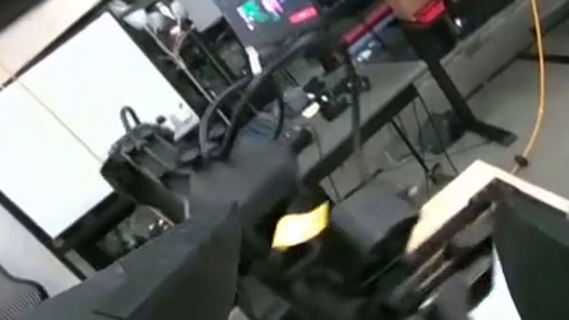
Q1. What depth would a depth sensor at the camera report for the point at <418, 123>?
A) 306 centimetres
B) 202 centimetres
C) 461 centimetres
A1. A) 306 centimetres

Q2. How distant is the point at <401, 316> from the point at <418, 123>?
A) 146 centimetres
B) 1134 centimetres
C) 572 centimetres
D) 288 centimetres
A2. D) 288 centimetres

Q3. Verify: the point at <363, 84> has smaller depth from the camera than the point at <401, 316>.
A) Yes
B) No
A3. B) No

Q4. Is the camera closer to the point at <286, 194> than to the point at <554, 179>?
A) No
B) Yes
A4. B) Yes

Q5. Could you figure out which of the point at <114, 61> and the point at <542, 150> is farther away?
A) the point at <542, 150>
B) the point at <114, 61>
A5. B) the point at <114, 61>

